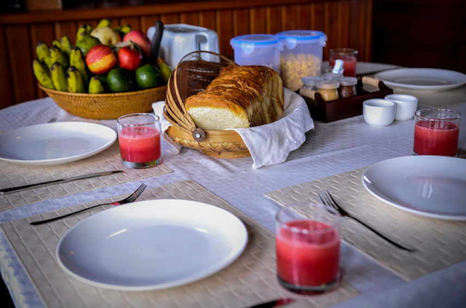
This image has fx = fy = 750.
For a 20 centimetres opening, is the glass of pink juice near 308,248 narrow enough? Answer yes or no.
Yes
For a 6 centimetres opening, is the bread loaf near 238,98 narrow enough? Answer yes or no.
No
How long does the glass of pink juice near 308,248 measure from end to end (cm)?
10.9 centimetres
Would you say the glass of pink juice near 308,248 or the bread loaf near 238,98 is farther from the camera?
The bread loaf
